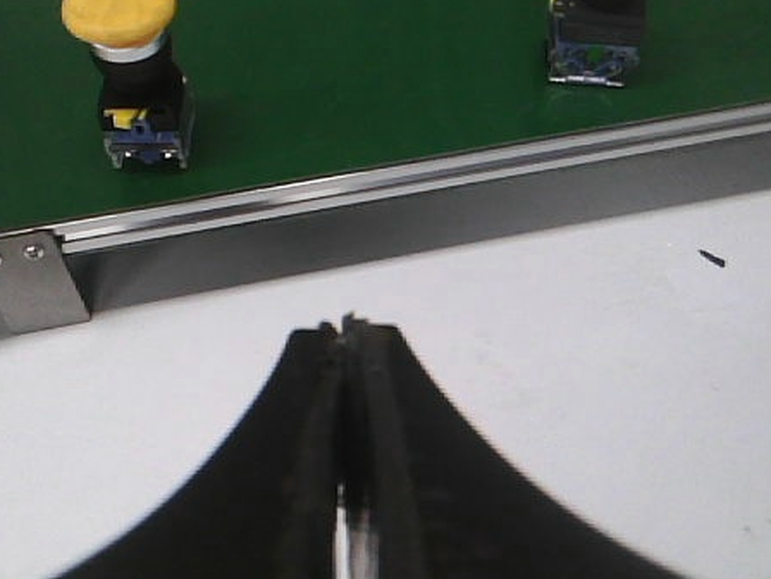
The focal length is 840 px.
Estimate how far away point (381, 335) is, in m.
0.113
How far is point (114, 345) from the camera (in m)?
0.367
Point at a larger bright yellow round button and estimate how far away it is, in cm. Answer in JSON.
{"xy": [117, 4], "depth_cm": 29.2}
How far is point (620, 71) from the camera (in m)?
0.356
